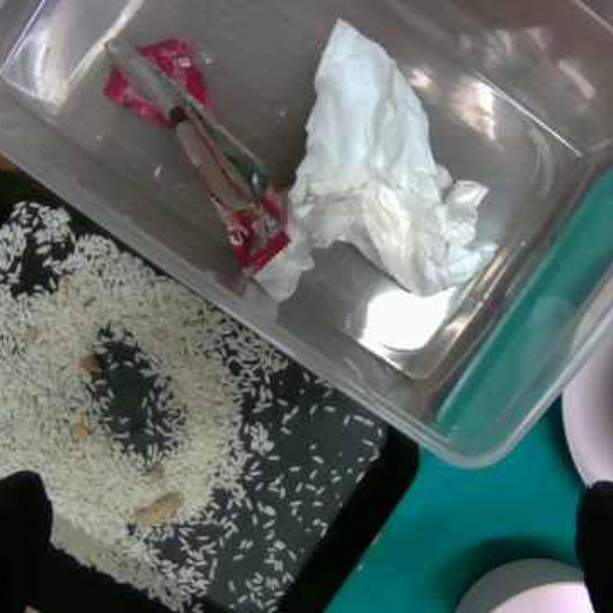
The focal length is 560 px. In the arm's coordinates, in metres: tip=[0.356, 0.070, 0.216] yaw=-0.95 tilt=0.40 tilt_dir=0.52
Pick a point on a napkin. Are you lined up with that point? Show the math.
Napkin: at (377, 171)
Spot straight below the gripper: (302, 377)
Offset right in the picture ≈ 0.035 m
Offset up in the picture ≈ 0.090 m
Picture right, in the arm's axes = (cos(yaw), sin(yaw)) = (cos(-0.95), sin(-0.95)) = (0.582, -0.813)
Picture up, in the arm's axes = (-sin(yaw), cos(yaw)) = (0.813, 0.582)
Move = offset right × picture right + offset up × picture up = 0.035 × (0.582, -0.813) + 0.090 × (0.813, 0.582) = (0.094, 0.024) m
Goal = tip + move = (0.356, 0.070) + (0.094, 0.024) = (0.450, 0.094) m
Distance to move = √(0.094² + 0.024²) = 0.097 m
Lined up (within 0.02 m)? 0.097 ≥ 0.02, so no
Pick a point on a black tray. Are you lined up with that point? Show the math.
Black tray: at (332, 494)
Spot straight below the gripper: (302, 377)
Offset right in the picture ≈ 0.019 m
Offset up in the picture ≈ -0.086 m
Picture right, in the arm's axes = (cos(yaw), sin(yaw)) = (cos(-0.95), sin(-0.95)) = (0.582, -0.813)
Picture up, in the arm's axes = (-sin(yaw), cos(yaw)) = (0.813, 0.582)
Move = offset right × picture right + offset up × picture up = 0.019 × (0.582, -0.813) + (-0.086) × (0.813, 0.582) = (-0.059, -0.065) m
Goal = tip + move = (0.356, 0.070) + (-0.059, -0.065) = (0.297, 0.005) m
Distance to move = √((-0.059)² + (-0.065)²) = 0.088 m
Lined up (within 0.02 m)? 0.088 ≥ 0.02, so no
